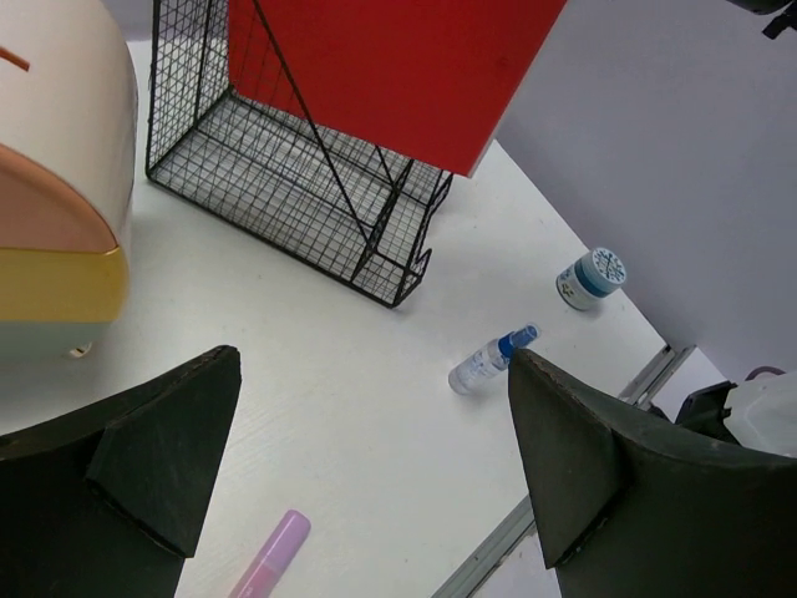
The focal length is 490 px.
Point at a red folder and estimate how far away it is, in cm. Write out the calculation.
Location: (416, 77)
Edge pixels: (235, 87), (516, 87)
Size in pixels = 516 - 235 = 281 px
Real size ≈ 25.6 cm
Distance from the camera = focal length × real size / size in pixels = 490 × 25.6 / 281 = 44.6 cm
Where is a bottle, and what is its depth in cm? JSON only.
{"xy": [488, 361], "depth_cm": 48.9}
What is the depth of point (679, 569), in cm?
6.5
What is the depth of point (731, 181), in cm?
65.9
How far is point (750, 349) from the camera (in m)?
0.720
